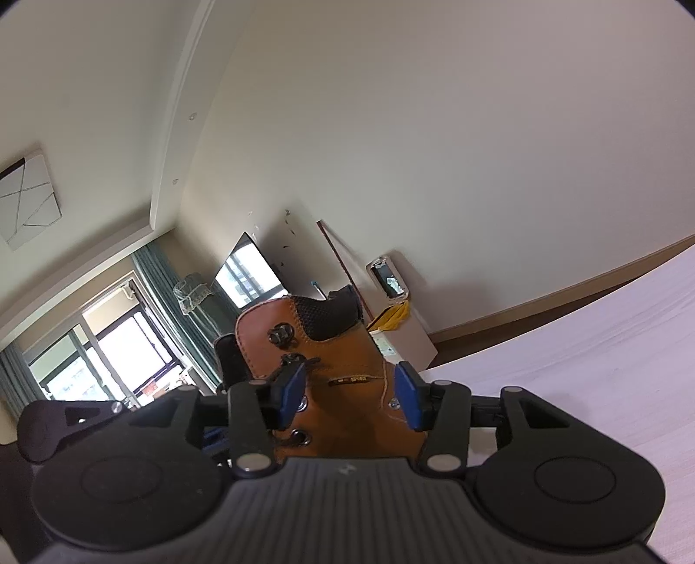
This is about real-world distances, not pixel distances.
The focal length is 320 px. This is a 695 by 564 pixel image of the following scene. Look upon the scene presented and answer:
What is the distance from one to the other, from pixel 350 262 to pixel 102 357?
10.514 feet

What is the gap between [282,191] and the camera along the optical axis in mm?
2025

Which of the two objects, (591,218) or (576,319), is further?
(591,218)

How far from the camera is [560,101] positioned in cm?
84.1

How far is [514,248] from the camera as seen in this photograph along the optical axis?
1321 millimetres

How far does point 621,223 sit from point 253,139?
2130mm

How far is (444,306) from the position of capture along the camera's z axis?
1752 millimetres

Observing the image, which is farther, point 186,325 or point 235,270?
point 186,325

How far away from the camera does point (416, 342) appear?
5.750 ft

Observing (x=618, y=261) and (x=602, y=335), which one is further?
(x=618, y=261)

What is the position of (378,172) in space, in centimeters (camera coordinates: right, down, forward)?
(14.1, -62.3, 153.3)

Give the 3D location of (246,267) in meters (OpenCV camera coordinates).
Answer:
(-0.840, -0.237, 2.520)

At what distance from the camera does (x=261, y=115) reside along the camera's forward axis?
1.75 metres

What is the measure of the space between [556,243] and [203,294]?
3.20 meters

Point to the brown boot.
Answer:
(343, 382)

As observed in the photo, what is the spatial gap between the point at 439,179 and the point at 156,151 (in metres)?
2.39

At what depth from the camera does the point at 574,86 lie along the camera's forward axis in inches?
30.28

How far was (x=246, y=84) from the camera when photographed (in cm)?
166.9
